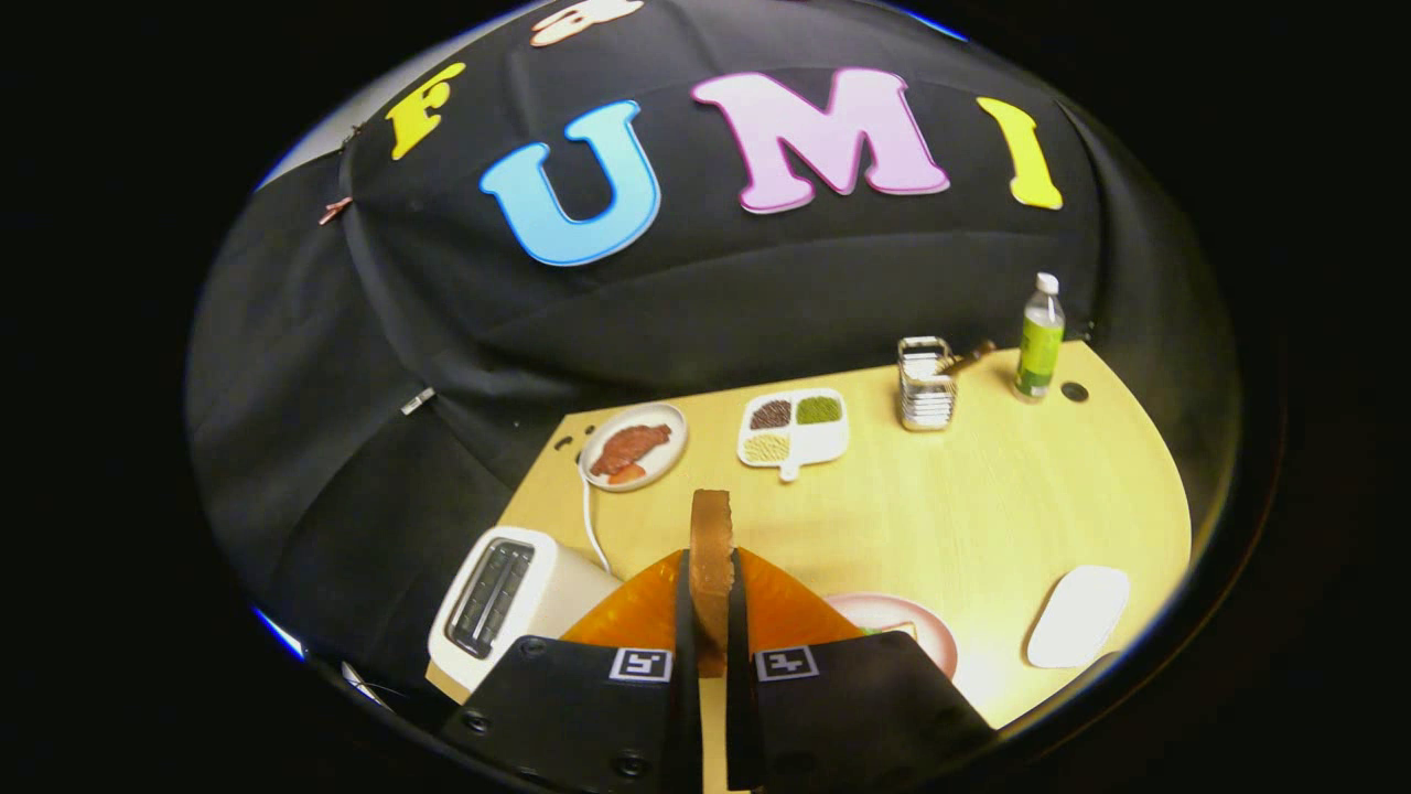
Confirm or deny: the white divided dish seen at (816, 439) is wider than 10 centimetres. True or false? true
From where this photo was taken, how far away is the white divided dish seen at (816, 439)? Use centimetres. 48.1 centimetres
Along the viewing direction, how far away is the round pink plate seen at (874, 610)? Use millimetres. 263 millimetres
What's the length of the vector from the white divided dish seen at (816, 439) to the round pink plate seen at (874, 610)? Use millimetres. 275 millimetres
